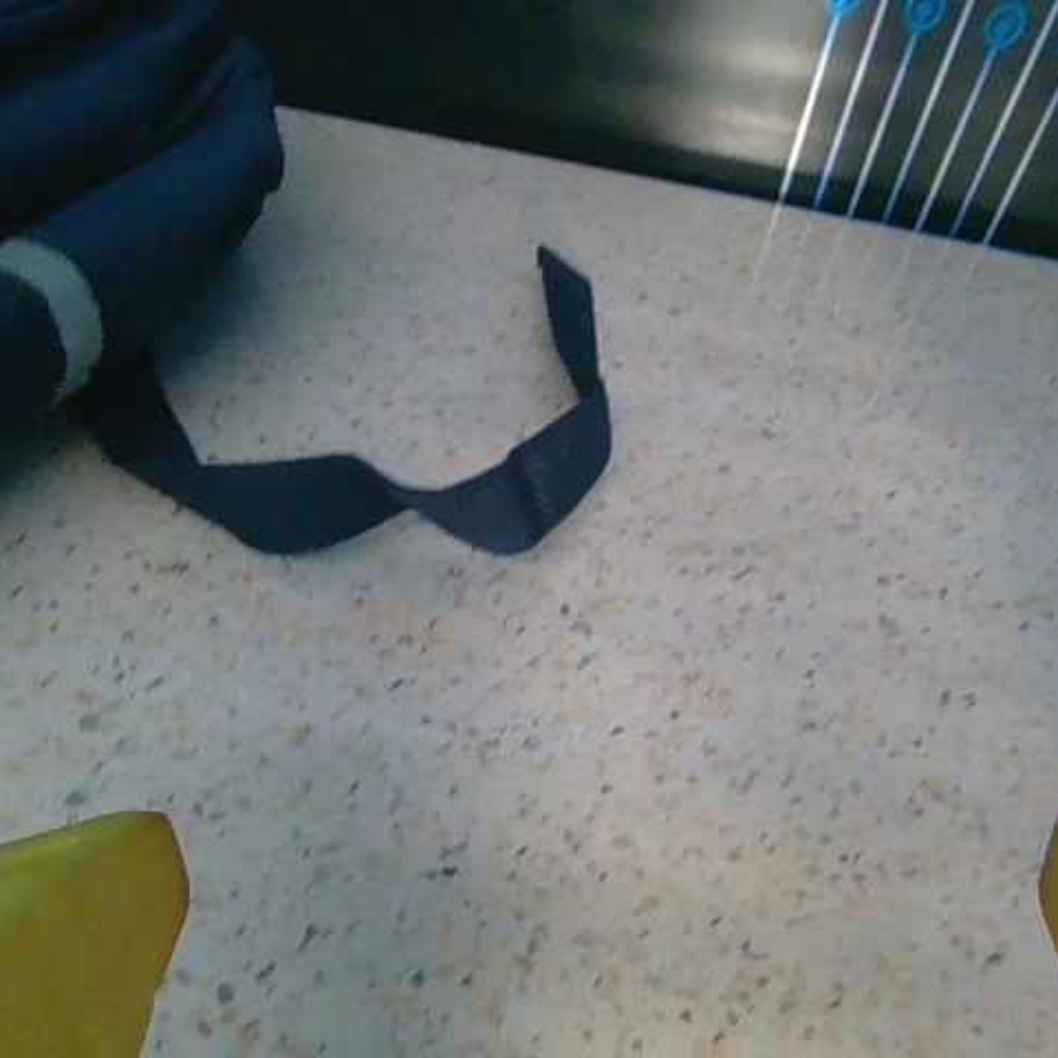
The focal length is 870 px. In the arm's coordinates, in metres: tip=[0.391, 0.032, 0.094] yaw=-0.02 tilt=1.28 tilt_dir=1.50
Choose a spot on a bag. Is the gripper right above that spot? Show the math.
Bag: pixel (89, 148)
Spot straight below the gripper: below the image
Error right in the image ≈ -0.133 m
Error up in the image ≈ 0.185 m
Image right, in the arm's axes = (cos(yaw), sin(yaw)) = (cos(-0.02), sin(-0.02)) = (1.000, -0.020)
Image up, in the arm's axes = (-sin(yaw), cos(yaw)) = (0.020, 1.000)
Move = error right * image right + error up * image up = -0.133 * (1.000, -0.020) + 0.185 * (0.020, 1.000) = (-0.129, 0.188) m
New position = tip + move = (0.391, 0.032) + (-0.129, 0.188) = (0.262, 0.220) m
Distance to move = sqrt((-0.129)^2 + 0.188^2) = 0.228 m
Lined up (within 0.02 m)? 0.228 >= 0.02, so no
